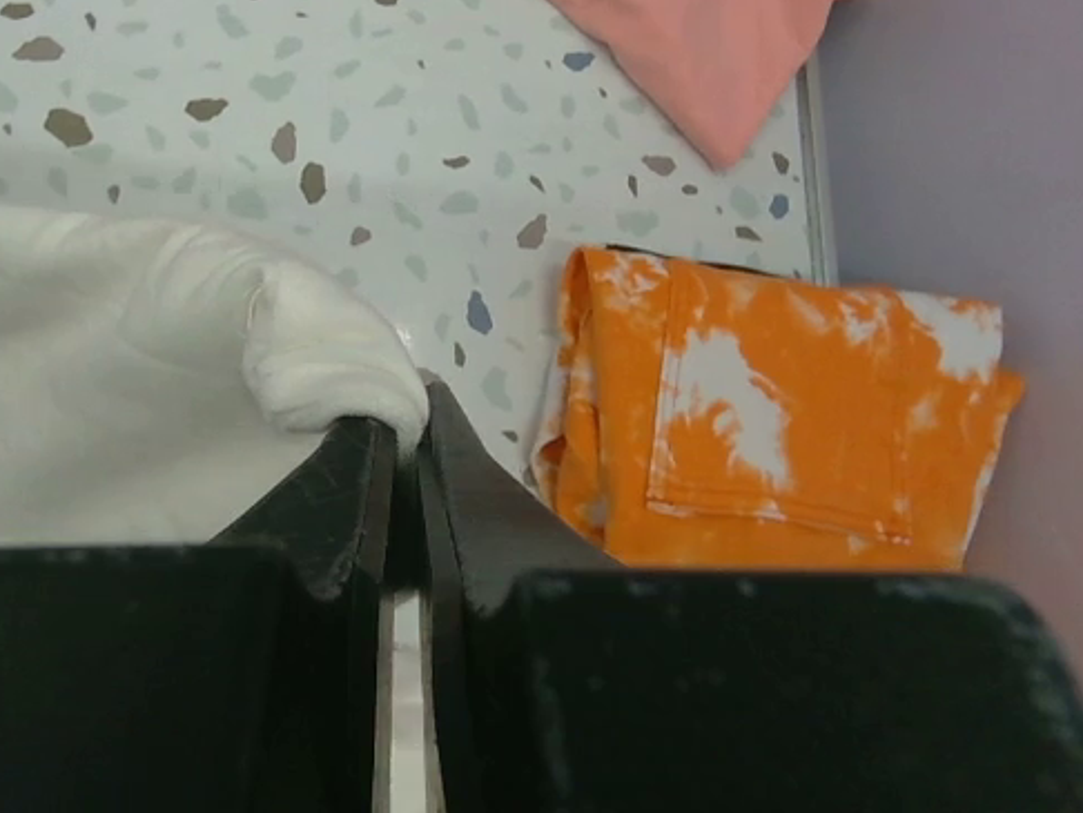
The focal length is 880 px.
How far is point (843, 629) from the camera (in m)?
0.032
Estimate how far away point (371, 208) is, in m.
0.428
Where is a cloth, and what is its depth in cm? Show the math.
Pixel: (740, 422)
Endpoints: (547, 396), (994, 460)
Span in the image = √((994 − 547)² + (460 − 396)²) = 452 px
Physical span ≈ 22.6 cm
Depth = focal length × physical span ÷ span in the image = 880 × 22.6 ÷ 452 = 44.0 cm
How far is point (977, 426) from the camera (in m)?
0.429
